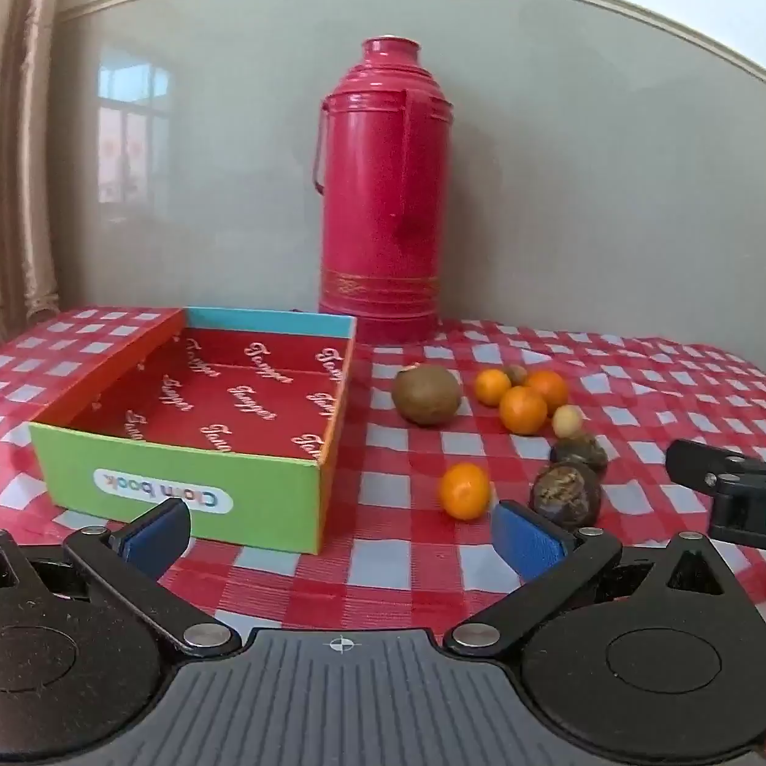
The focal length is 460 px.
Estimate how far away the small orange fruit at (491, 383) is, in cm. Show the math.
Physical size ≈ 3.3 cm
Edges: (479, 402), (501, 370)
Size in pixels = sqrt((501 - 479)^2 + (402 - 370)^2) = 39 px
Depth = focal length * physical size / size in pixels = 460 * 3.3 / 39 = 38.9 cm
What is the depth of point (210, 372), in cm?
41.8
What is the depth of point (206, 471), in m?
0.20
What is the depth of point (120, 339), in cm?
50.3
